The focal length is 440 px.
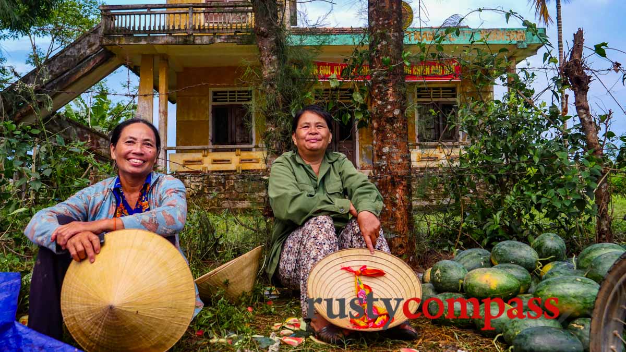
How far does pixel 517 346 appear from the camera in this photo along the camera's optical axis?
2025 millimetres

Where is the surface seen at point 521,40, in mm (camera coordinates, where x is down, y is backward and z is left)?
(-2896, -9367, -4450)

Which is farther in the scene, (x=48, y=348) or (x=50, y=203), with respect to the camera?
(x=50, y=203)

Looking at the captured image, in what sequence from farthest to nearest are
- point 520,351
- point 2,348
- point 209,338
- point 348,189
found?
point 348,189 → point 209,338 → point 520,351 → point 2,348

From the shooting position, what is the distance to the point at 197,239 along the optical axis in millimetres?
3787

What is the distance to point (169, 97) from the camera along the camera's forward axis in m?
12.1

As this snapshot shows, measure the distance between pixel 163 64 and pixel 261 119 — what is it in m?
6.59

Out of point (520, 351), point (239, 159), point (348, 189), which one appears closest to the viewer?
point (520, 351)

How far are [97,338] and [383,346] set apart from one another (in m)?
1.32

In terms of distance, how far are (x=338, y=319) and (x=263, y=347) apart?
42 cm

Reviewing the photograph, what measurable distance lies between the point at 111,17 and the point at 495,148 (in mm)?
8169

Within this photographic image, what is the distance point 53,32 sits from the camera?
162 inches

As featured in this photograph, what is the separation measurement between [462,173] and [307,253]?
1947 mm

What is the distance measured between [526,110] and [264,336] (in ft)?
9.75

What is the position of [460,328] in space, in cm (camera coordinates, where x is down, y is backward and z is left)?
(87, -250, -84)

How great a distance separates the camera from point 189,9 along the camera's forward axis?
9.30 meters

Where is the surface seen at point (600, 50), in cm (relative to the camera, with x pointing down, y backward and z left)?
(-98, -343, -225)

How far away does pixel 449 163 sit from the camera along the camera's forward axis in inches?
161

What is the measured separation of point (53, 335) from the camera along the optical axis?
6.37 ft

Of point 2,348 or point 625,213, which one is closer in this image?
point 2,348

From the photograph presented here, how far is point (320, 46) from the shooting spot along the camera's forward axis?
14.1 feet

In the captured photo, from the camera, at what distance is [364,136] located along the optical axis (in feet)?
35.4

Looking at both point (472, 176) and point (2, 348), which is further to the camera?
point (472, 176)
